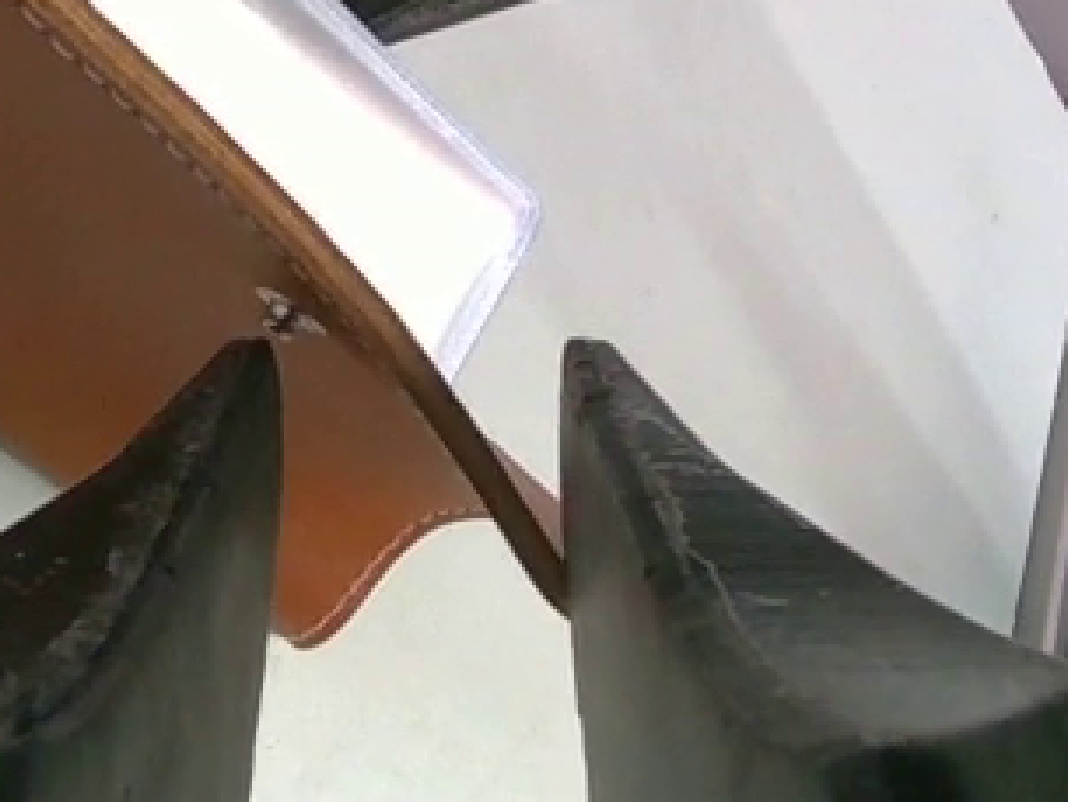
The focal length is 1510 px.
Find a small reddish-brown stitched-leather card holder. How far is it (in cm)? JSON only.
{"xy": [47, 131], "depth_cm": 13.5}
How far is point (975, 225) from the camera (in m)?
0.440
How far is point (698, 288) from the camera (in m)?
0.315
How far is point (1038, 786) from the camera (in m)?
0.036
